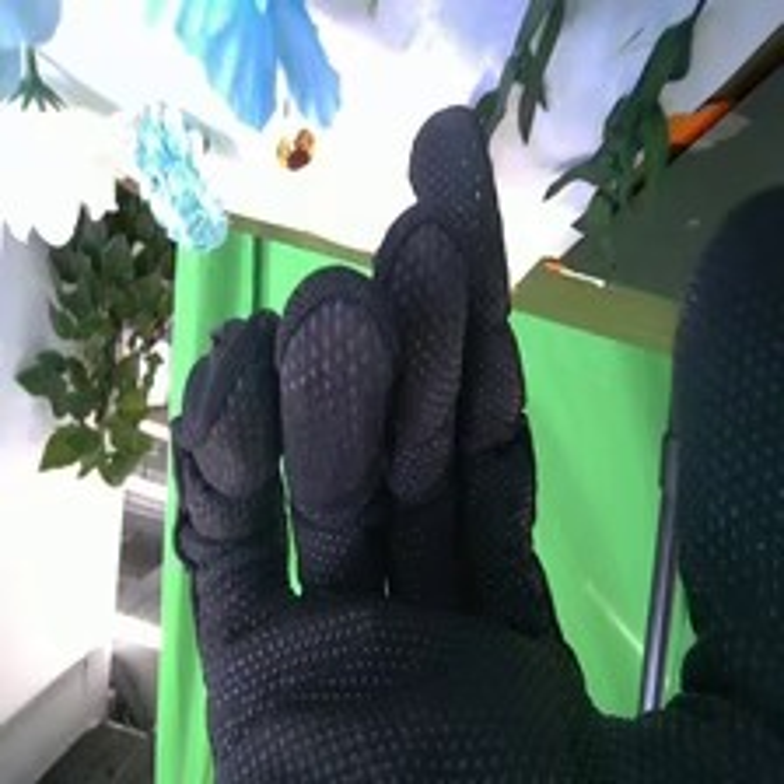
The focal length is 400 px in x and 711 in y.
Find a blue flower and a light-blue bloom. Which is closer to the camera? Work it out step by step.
Blue flower: at (264, 57), depth ≈ 7.4 cm
Light-blue bloom: at (176, 176), depth ≈ 17.9 cm
Comparison: 7.4 < 17.9
Closer: blue flower
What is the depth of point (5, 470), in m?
2.319
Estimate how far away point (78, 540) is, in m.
2.909
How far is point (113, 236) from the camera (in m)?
2.469
